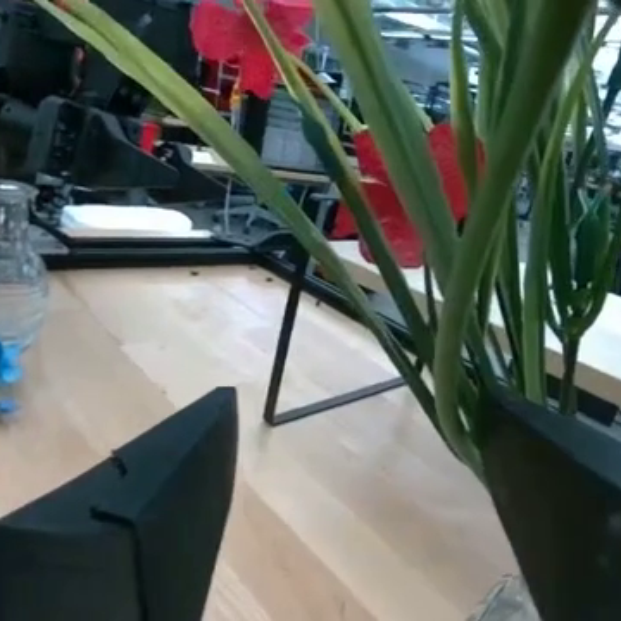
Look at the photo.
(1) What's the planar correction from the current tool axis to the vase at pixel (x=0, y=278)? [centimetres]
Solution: You'd move 25 cm to the left and 7 cm down.
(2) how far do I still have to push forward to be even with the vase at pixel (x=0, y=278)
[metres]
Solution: 0.33 m from the fingertips.
